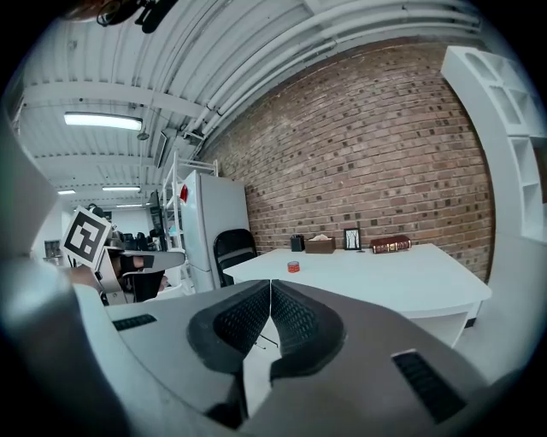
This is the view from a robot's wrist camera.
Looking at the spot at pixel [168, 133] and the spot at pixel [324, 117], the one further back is the spot at pixel [168, 133].
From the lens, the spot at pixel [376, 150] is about 0.64 m away.
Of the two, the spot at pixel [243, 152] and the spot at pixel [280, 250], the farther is the spot at pixel [243, 152].
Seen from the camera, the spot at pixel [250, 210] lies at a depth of 1.36 m.
